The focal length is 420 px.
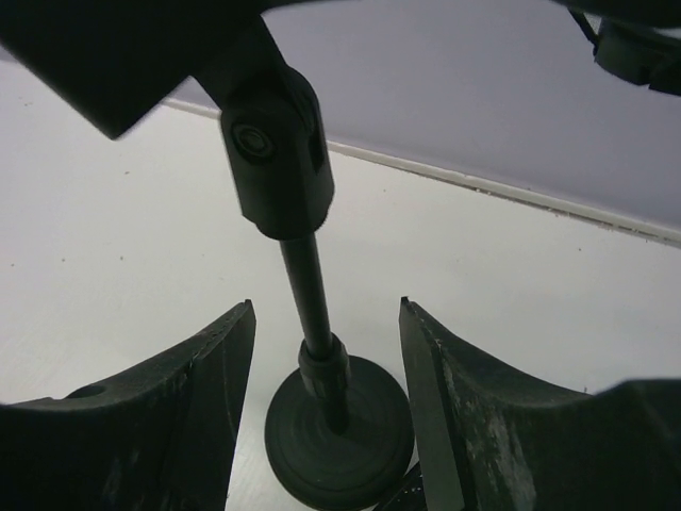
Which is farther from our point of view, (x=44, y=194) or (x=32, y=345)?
(x=44, y=194)

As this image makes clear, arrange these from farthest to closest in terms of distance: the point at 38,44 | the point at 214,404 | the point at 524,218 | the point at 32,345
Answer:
the point at 524,218 → the point at 32,345 → the point at 214,404 → the point at 38,44

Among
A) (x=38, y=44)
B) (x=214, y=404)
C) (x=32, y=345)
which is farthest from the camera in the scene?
(x=32, y=345)

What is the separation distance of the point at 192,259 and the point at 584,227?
388mm

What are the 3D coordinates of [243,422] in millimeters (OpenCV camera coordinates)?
(-76, 125, 316)

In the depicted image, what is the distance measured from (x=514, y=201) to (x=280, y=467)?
336mm

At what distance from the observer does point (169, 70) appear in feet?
0.232

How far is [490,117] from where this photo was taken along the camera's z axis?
40.5 centimetres

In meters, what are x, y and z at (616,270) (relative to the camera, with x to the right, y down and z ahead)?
(0.251, 0.012, 0.380)

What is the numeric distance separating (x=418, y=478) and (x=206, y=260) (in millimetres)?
268

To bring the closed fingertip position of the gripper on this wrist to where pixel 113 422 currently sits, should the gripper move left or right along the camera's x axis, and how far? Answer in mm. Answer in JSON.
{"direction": "left", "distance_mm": 26}

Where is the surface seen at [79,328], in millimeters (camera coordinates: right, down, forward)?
(-235, 63, 369)

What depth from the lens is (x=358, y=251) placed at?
0.405 meters

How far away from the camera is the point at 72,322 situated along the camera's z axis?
1.222 feet

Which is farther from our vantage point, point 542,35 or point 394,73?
point 394,73

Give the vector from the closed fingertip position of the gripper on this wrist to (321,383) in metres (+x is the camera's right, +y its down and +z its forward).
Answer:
(-0.004, 0.042, 0.055)

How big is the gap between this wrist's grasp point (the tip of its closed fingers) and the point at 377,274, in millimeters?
242

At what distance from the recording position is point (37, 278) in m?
0.403

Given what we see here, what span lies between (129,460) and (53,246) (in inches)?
17.81

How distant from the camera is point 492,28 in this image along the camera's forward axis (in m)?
0.342

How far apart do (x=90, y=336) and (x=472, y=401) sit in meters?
0.384

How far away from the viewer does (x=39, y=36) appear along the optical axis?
0.062 meters

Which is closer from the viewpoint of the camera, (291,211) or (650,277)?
(291,211)

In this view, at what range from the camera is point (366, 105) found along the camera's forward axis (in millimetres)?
454

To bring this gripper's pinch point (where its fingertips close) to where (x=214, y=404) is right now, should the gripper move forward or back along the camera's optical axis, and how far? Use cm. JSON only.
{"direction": "back", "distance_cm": 4.7}

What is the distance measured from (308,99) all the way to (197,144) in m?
0.463

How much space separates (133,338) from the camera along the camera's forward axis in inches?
14.22
